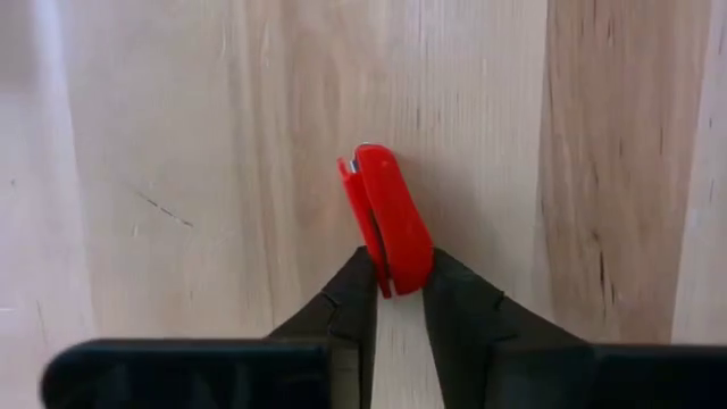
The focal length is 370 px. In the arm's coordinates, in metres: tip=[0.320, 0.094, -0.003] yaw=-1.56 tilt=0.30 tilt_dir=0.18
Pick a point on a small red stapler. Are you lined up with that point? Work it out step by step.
Small red stapler: at (387, 216)
Where the gripper would land: (399, 271)
Error right in the picture: about -0.003 m
Error up in the picture: about 0.018 m
Picture right, in the arm's axes = (cos(yaw), sin(yaw)) = (cos(-1.56), sin(-1.56)) = (0.011, -1.000)
Picture up, in the arm's axes = (-sin(yaw), cos(yaw)) = (1.000, 0.011)
Move = error right * picture right + error up * picture up = -0.003 * (0.011, -1.000) + 0.018 * (1.000, 0.011) = (0.018, 0.003) m
New position = tip + move = (0.320, 0.094) + (0.018, 0.003) = (0.338, 0.097) m
Length of the move = sqrt(0.018^2 + 0.003^2) = 0.018 m
Lined up (within 0.02 m)? 0.018 < 0.02, so yes
